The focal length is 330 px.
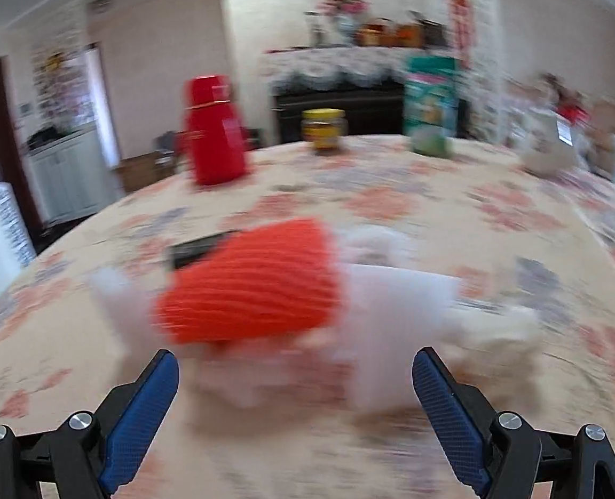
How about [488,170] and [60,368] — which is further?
[488,170]

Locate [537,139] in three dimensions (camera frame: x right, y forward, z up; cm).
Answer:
(48.0, 53.6, 23.5)

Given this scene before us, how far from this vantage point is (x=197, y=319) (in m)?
0.187

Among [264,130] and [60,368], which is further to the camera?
[264,130]

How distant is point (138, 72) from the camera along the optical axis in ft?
10.858

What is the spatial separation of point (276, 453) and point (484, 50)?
264.0 centimetres

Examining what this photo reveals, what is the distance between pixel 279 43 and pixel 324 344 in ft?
9.006

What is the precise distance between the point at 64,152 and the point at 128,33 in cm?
187.4

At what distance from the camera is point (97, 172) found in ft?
8.715

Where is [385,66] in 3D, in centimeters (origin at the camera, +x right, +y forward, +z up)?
(60.2, 220.7, 140.9)

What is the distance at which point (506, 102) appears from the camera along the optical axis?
186.4 centimetres

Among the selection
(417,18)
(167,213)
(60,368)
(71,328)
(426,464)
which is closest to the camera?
(426,464)

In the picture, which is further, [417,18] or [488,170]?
[417,18]

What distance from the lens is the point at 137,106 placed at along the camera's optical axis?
11.521ft

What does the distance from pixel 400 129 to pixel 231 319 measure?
2.446 metres

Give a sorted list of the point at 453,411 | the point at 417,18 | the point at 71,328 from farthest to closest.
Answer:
the point at 417,18, the point at 71,328, the point at 453,411

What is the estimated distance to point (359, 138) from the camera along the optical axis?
3.055 ft

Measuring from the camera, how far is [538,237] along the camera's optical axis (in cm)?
35.8

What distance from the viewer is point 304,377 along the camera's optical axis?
0.721ft

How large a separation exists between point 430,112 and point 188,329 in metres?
0.694

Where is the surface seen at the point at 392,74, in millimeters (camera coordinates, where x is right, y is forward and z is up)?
(663, 2236, 1362)

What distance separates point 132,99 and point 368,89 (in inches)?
118.16

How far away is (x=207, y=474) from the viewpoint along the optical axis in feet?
0.506
